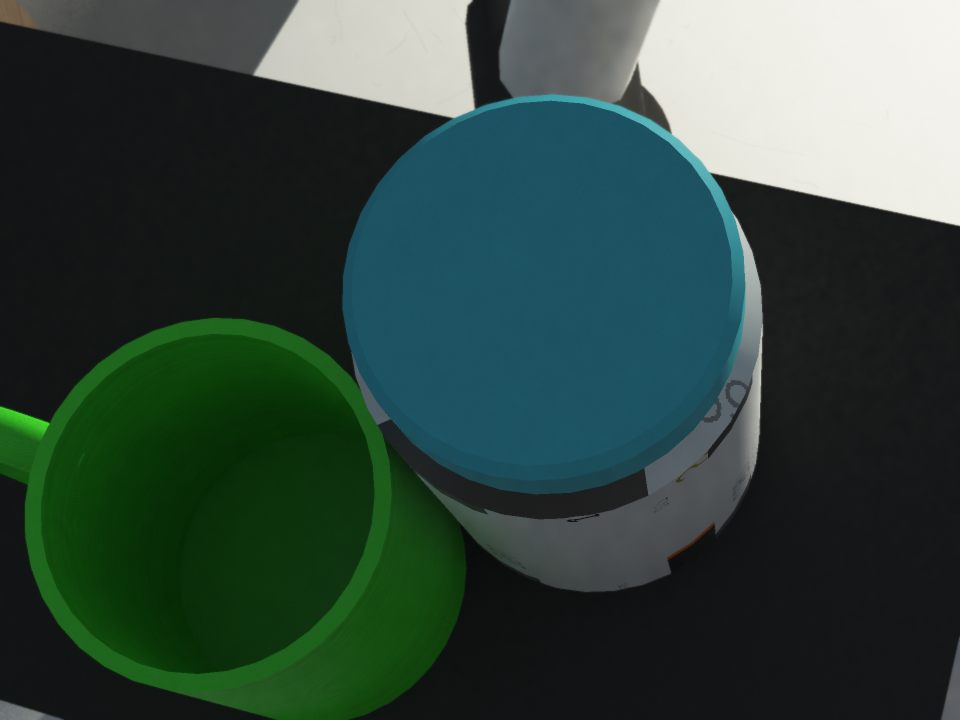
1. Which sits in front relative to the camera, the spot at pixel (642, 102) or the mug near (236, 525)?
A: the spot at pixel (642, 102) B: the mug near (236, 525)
B
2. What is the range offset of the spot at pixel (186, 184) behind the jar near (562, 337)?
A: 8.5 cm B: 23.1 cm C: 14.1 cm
C
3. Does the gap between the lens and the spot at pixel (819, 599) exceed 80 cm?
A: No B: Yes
A
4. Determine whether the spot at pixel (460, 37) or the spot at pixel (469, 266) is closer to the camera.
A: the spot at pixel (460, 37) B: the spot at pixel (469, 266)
B
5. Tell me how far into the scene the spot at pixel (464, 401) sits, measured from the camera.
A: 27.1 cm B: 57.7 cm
A
